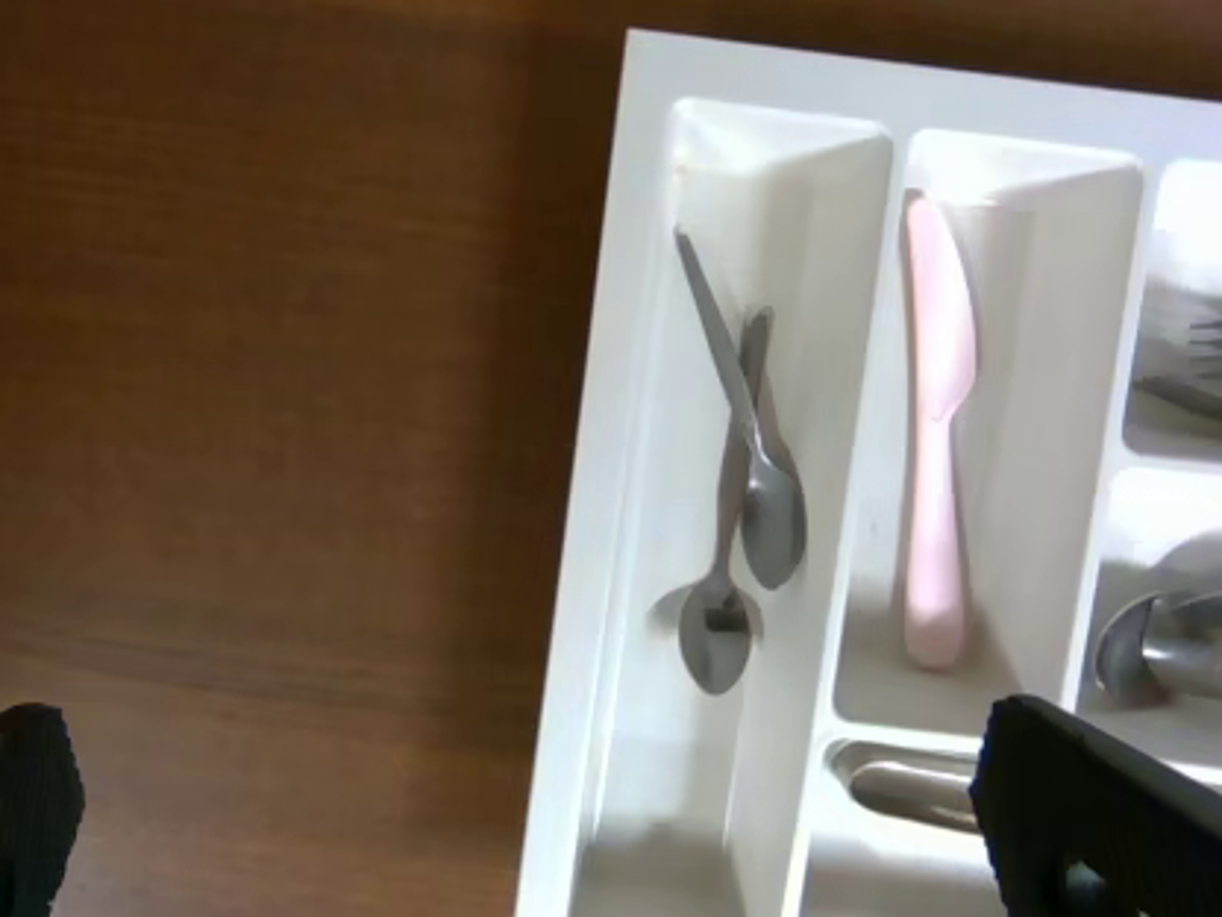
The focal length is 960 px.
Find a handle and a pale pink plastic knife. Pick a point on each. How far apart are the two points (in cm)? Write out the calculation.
Handle: pixel (932, 571), depth ≈ 35.8 cm
Pale pink plastic knife: pixel (938, 283), depth ≈ 35.2 cm
Offset across the image ≈ 10.8 cm
Depth offset = 35.8 - 35.2 = 0.6 cm
Distance = √(offset across the image² + depth offset²) = √(10.8² + 0.6²) = 10.8 cm
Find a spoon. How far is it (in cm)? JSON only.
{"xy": [776, 495], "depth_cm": 34.7}
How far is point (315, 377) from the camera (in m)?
0.365
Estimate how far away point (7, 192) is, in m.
0.363
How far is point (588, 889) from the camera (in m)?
0.360
